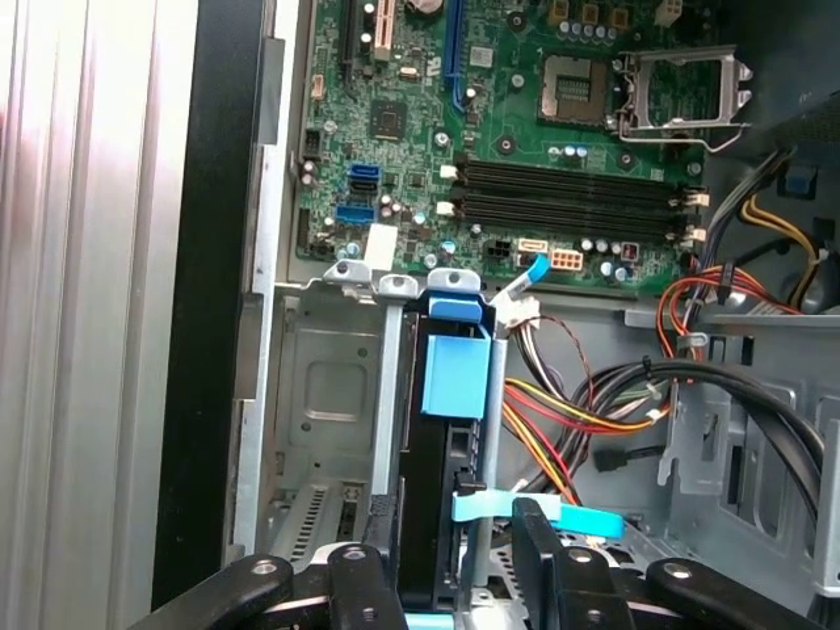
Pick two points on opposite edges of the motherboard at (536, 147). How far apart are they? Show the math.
Real span: about 24.4 cm
Endpoints: (299, 147), (705, 147)
Apparent span = 705 - 299 = 406 px
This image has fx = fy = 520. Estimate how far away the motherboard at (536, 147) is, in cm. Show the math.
Distance = focal length * real span / apparent span = 520 * 24.4 / 406 = 31.3 cm
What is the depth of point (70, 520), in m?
0.313
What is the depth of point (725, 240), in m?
0.329
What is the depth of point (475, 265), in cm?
30.9
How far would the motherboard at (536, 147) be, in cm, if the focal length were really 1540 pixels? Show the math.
Distance = focal length * real span / apparent span = 1540 * 24.4 / 406 = 92.6 cm
